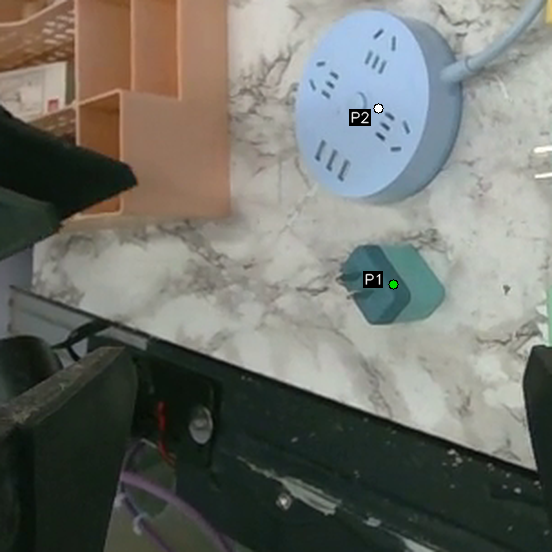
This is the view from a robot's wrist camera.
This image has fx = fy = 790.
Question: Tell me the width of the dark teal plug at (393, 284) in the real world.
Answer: 4.9 cm.

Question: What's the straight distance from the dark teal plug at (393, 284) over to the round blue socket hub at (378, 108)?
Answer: 10.0 cm.

